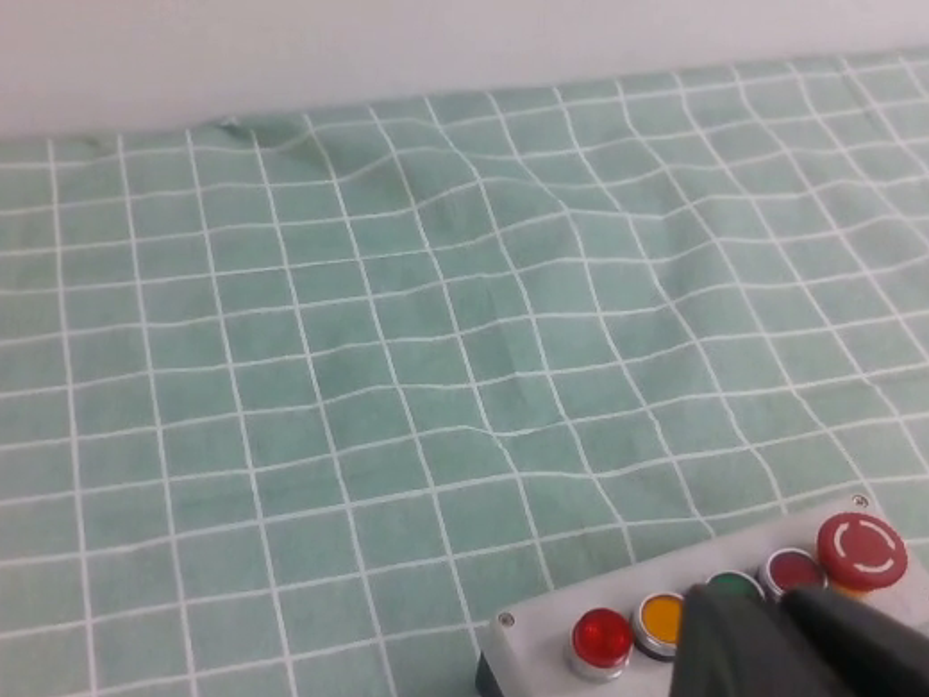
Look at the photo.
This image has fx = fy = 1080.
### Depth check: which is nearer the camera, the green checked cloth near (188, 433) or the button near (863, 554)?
I'd say the button.

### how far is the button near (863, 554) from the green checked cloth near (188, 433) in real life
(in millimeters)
About 352 mm.

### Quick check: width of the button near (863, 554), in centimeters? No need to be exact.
Probably around 4 cm.

